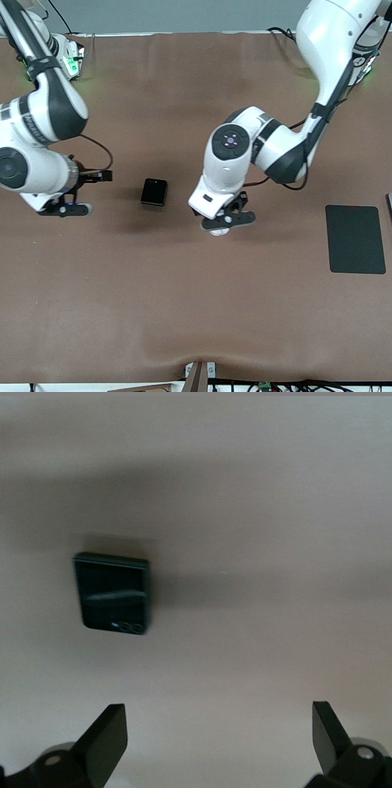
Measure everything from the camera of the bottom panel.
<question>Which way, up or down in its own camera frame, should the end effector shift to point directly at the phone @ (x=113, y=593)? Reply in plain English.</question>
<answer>Going by the hand-eye camera, the hand must shift toward the phone @ (x=113, y=593) up.</answer>
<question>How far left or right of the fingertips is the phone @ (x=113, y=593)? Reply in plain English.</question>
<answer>For the fingers to line up with the phone @ (x=113, y=593), the hand should shift 11.4 centimetres left.</answer>
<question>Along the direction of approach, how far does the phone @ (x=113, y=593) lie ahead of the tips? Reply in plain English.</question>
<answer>The approach-axis offset between the TCP and the phone @ (x=113, y=593) is 15.7 centimetres.</answer>
